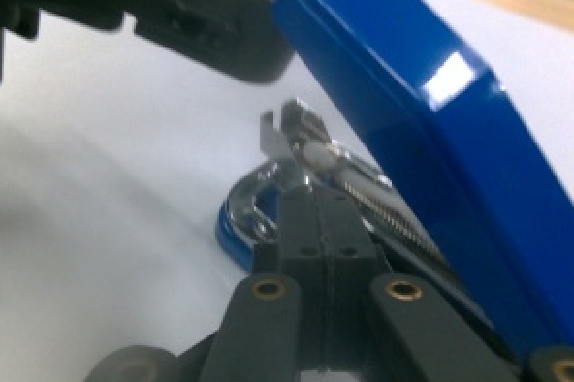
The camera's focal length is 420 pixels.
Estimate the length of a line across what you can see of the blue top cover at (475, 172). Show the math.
True span: about 2.4 cm
Edge pixels: (418, 214), (529, 135)
Span in the image = sqrt((529 - 418)^2 + (214 - 135)^2) = 136 px
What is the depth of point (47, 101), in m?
0.201
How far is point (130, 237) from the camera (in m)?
0.150
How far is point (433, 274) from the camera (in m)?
0.098
